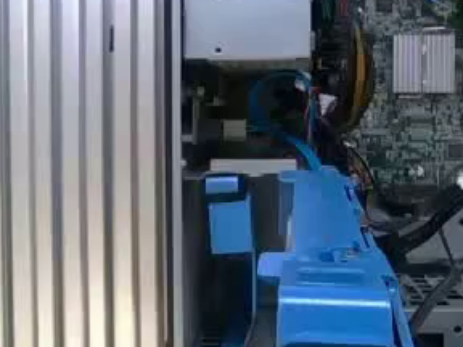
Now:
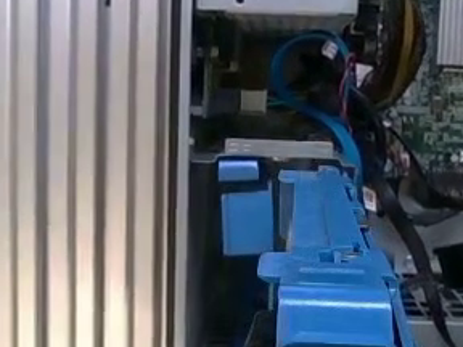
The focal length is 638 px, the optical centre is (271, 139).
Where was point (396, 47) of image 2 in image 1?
[352, 81]
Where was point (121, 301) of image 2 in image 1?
[128, 304]
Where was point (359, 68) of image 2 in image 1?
[324, 98]
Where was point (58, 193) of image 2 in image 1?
[72, 214]
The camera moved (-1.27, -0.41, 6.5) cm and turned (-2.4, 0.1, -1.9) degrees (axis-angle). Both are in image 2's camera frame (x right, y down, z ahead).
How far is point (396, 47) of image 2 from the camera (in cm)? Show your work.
In image 1: (352, 81)
Lens distortion: small
Corrected for the turn = (352, 81) rotated by (2.4, -0.1, 1.9) degrees = (354, 57)
Parallax in x = 354 - 396 = -42 px
Pixels from centre = 354 - 271 = 83 px
Depth = (focal length · move right - pixels from centre · move ahead) / parallax = (638 · (-1.27) - 83 · 6.5) / (-42) = (-810.26 - 539.5) / (-42) = -1349.76 / (-42) = 32.1 cm
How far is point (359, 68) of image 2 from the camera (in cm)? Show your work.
In image 1: (324, 98)
Lens distortion: small
Corrected for the turn = (324, 98) rotated by (2.4, -0.1, 1.9) degrees = (325, 73)
Parallax in x = 325 - 359 = -34 px
Pixels from centre = 325 - 271 = 54 px
Depth = (focal length · move right - pixels from centre · move ahead) / parallax = (638 · (-1.27) - 54 · 6.5) / (-34) = (-810.26 - 351) / (-34) = -1161.26 / (-34) = 34.2 cm
